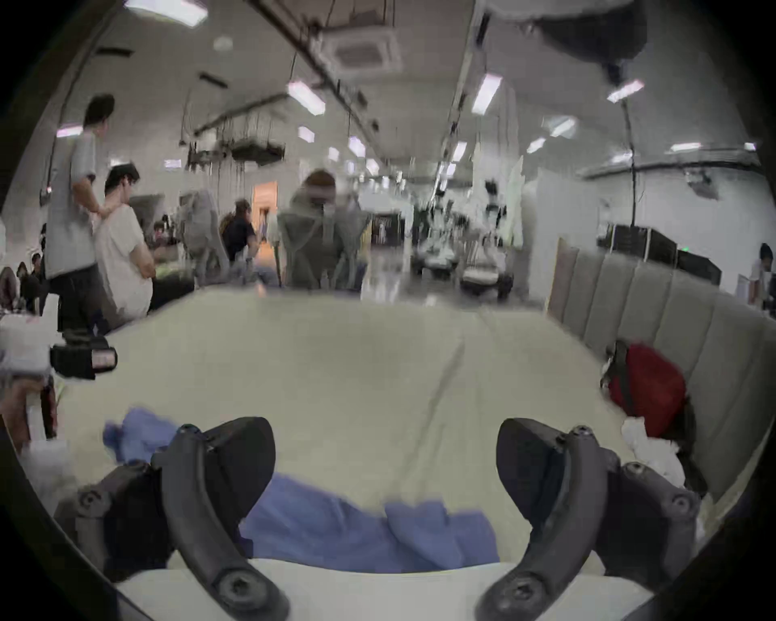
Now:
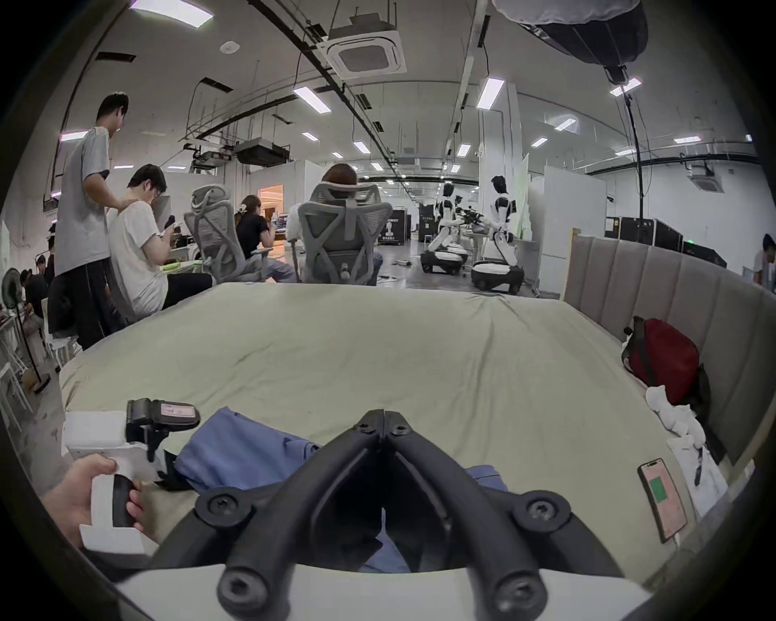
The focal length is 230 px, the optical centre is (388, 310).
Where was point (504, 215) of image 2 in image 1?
[494, 220]
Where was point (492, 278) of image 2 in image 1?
[481, 284]
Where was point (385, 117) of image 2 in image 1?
[381, 116]
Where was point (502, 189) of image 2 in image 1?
[494, 193]
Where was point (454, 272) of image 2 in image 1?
[443, 277]
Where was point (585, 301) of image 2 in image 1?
[568, 316]
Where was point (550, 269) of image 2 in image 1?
[539, 277]
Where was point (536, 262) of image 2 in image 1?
[526, 269]
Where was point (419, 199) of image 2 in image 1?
[414, 201]
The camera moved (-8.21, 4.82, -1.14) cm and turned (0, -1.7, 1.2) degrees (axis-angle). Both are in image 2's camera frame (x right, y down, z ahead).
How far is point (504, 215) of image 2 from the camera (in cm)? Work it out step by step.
Same point in image 1: (494, 220)
Lens distortion: too large to triangulate
Estimated depth: about 248.7 cm
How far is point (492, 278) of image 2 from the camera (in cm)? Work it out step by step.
Same point in image 1: (481, 284)
Lens distortion: too large to triangulate
Estimated depth: about 274.7 cm
